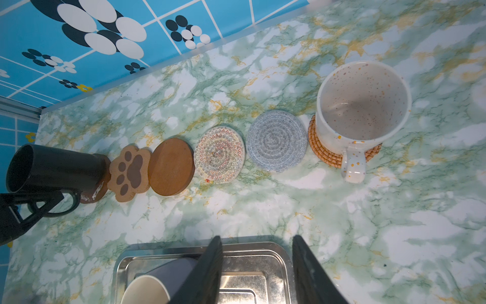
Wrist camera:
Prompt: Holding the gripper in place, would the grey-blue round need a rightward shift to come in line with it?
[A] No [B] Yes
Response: [A]

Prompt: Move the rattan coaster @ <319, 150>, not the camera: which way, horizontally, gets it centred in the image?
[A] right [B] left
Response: [B]

